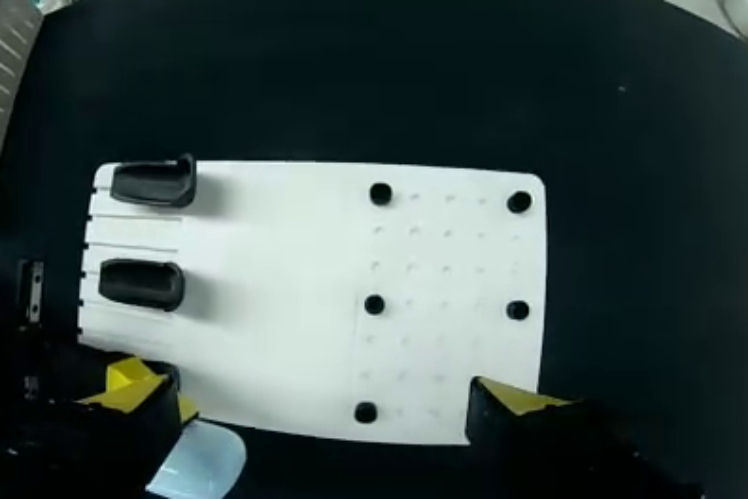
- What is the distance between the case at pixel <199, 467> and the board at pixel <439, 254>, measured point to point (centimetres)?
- It comes to 16.0 cm.
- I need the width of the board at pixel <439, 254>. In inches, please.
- Close to 6.3 in.
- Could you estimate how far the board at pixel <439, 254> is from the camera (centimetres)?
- I'd estimate 21.3 cm.
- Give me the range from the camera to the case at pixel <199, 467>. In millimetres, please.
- Looks like 123 mm.
